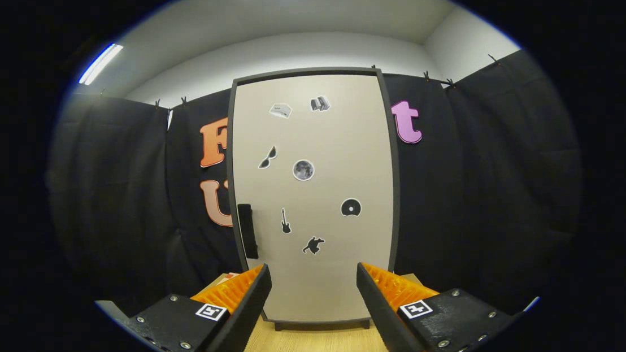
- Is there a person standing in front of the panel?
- No, nobody is there.
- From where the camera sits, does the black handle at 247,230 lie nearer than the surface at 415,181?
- Yes
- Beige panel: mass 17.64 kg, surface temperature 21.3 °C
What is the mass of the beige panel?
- 17.64 kg
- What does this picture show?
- It shows a gripper facing a tall beige door-like panel covered with a few stickers, with black curtains on either side.
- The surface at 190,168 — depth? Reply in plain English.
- From the viewpoint of this photo, the surface at 190,168 is 0.941 m away.
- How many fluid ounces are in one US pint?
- There are 16 US fluid ounces in one US pint.
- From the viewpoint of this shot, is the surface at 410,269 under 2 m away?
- Yes
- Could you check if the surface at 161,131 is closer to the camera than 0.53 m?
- No
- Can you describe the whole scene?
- A tall beige panel with a dark frame stands in the middle, decorated with stickers that include a guitar, a moon and sunglasses. Black curtains with large colored letters hang on both sides, under a pale wall and ceiling. Two dark gripper fingers with orange parts reach in from the bottom.
